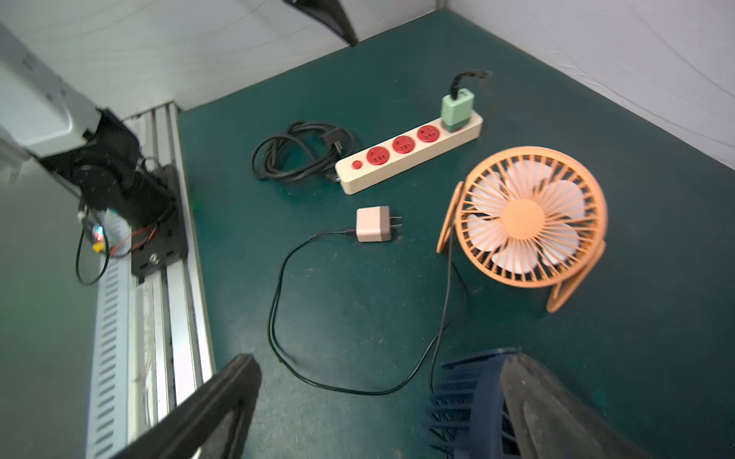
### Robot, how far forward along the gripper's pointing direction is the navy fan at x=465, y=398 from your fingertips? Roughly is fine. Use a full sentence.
The remaining forward travel before the fingers are even with the navy fan at x=465, y=398 is 5 cm.

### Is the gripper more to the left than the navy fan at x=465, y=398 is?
yes

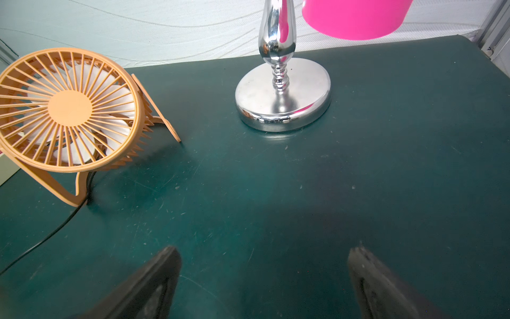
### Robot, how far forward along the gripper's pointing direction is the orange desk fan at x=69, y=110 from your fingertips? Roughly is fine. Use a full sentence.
The remaining forward travel before the fingers are even with the orange desk fan at x=69, y=110 is 13 cm.

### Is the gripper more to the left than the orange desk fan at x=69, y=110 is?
no

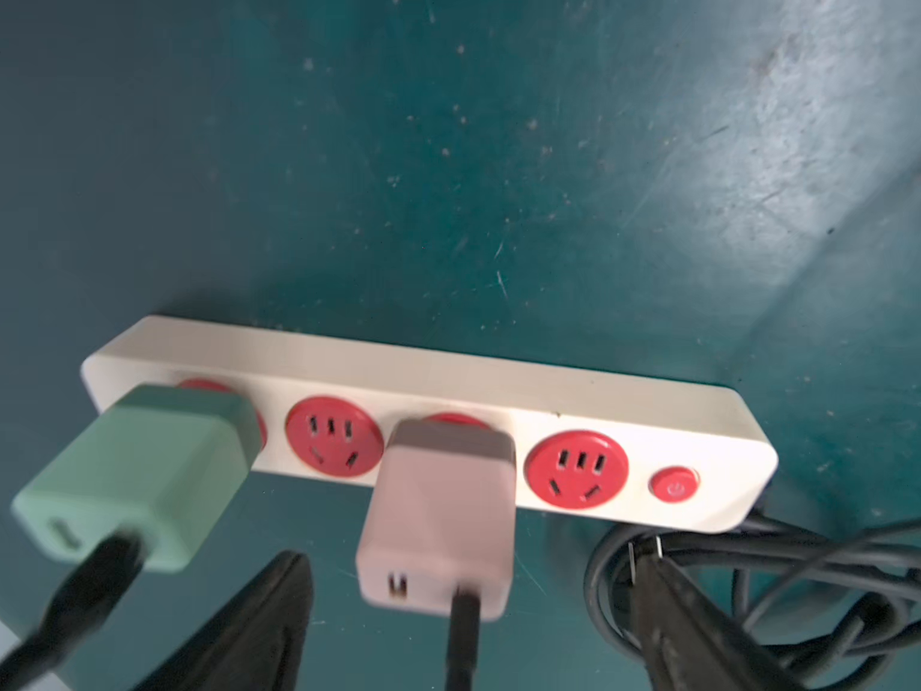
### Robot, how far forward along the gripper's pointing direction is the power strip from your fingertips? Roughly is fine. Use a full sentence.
The remaining forward travel before the fingers are even with the power strip is 6 cm.

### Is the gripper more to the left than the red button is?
yes

